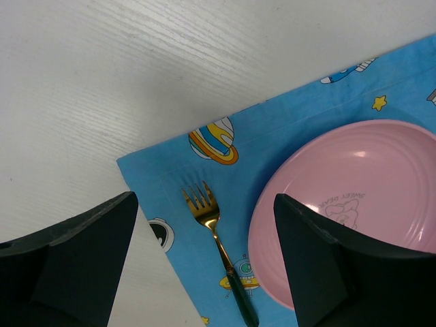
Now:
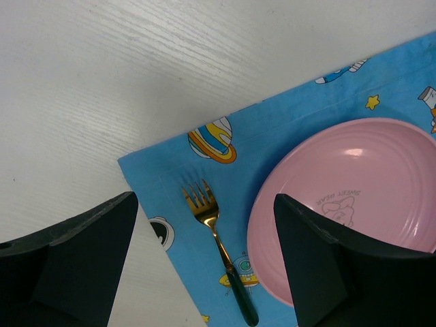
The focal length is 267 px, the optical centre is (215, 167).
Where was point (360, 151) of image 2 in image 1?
[366, 153]
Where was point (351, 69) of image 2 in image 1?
[357, 68]
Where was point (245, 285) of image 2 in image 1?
[246, 288]
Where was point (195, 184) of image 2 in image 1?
[195, 185]
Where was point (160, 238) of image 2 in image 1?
[159, 239]
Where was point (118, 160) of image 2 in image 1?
[117, 160]
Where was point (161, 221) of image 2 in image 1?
[160, 222]
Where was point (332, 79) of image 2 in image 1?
[338, 79]
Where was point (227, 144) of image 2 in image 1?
[229, 144]
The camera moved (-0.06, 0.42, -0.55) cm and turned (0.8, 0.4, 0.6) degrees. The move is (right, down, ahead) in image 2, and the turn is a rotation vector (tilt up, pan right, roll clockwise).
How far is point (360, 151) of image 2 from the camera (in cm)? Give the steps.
Same point in image 1: (366, 153)
Lens distortion: small
Corrected for the turn = (366, 153) rotated by (-0.8, -0.4, -0.6) degrees = (363, 155)
Disparity in y = 155 - 151 = 4 px, too small to triangulate
Depth: about 23.6 cm
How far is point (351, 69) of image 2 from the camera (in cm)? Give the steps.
Same point in image 1: (357, 68)
Lens distortion: small
Corrected for the turn = (357, 68) rotated by (-0.8, -0.4, -0.6) degrees = (353, 71)
Disparity in x = 353 - 351 = 2 px, too small to triangulate
Depth: about 21.9 cm
